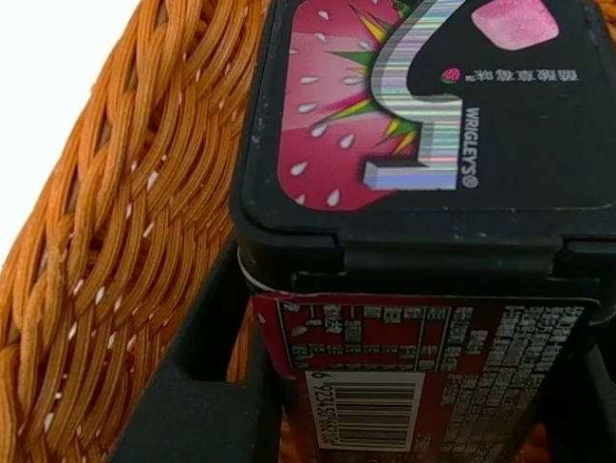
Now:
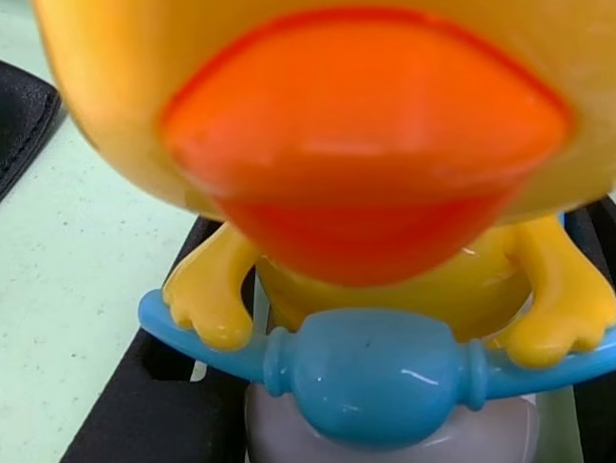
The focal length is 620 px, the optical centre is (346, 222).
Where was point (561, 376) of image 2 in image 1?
moved
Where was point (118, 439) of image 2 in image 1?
on the gripper
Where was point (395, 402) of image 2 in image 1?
out of view
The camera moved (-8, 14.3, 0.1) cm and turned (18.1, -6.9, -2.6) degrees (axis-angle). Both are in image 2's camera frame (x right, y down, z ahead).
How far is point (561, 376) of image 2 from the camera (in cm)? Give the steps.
Match in image 1: it moved, so can't triangulate
Estimated depth ≈ 8.4 cm
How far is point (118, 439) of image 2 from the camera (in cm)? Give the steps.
Match in image 1: it moves with the camera, so can't triangulate
Estimated depth ≈ 8.4 cm
